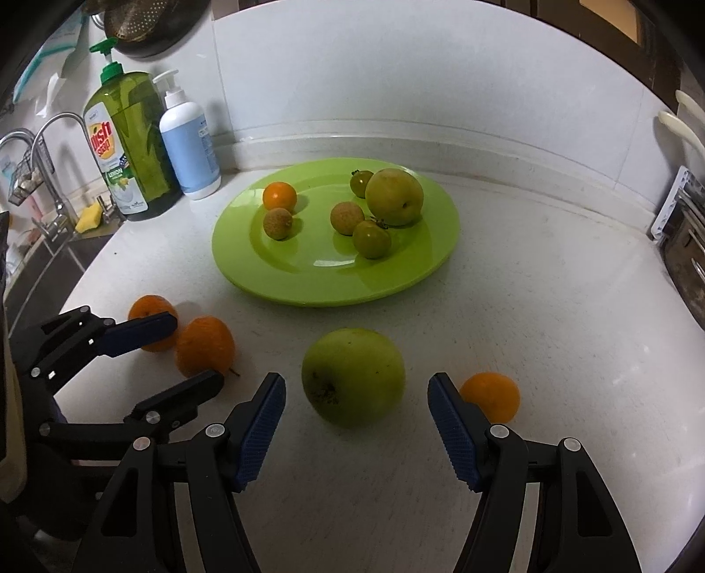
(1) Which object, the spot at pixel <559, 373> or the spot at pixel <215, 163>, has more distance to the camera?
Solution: The spot at pixel <215, 163>
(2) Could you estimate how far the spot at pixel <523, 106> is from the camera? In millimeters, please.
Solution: ~219 mm
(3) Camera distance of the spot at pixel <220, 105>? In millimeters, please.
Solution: ~271 mm
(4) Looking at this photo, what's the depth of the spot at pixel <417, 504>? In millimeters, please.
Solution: ~109 mm
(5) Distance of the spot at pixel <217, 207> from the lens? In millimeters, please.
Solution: ~283 mm
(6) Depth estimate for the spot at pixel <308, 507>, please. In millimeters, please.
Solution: ~110 mm
